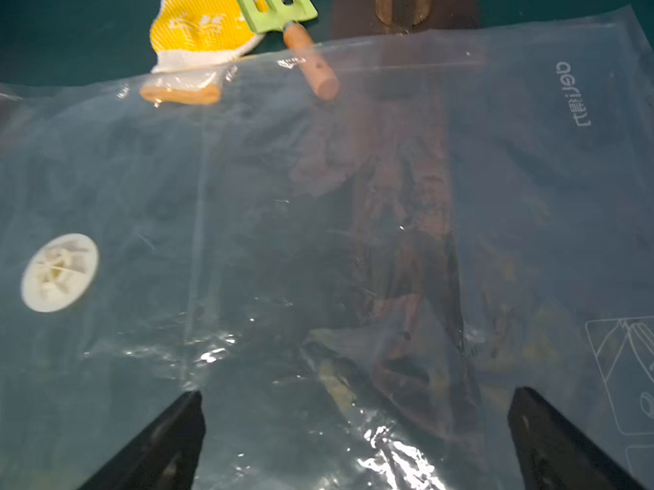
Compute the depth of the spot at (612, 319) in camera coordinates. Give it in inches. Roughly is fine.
~7 in

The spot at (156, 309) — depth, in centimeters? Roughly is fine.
~23 cm

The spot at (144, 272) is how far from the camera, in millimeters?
~246 mm

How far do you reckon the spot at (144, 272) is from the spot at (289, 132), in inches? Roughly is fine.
~6 in

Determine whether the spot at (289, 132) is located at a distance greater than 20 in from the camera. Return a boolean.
false

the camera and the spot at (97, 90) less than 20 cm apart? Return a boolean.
false

